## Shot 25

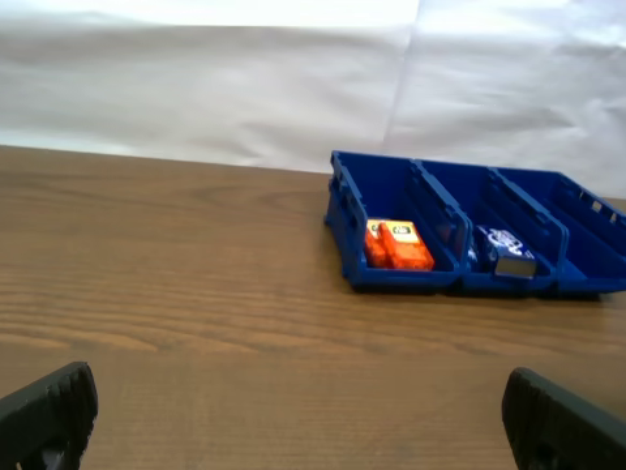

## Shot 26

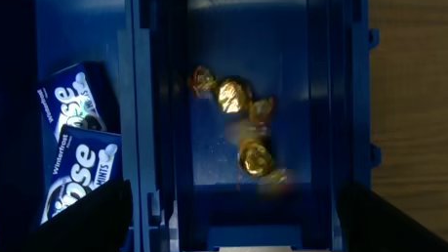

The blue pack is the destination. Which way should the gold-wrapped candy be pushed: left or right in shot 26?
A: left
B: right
A
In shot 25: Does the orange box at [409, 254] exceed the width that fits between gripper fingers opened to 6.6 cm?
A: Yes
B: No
B
